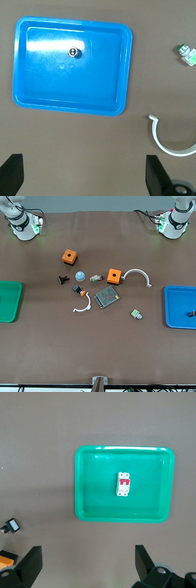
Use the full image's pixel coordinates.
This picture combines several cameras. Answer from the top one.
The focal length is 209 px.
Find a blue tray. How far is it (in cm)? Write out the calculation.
Position in the image: (26, 91)
Opposite edges: (13, 60), (128, 71)
Size in pixels = sqrt((128 - 13)**2 + (71 - 60)**2) = 116 px
Real size ~ 33.1 cm
Distance from the camera = focal length * real size / size in pixels = 209 * 33.1 / 116 = 59.6 cm
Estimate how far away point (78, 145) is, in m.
0.649
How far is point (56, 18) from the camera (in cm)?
61.0
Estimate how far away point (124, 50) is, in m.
0.594
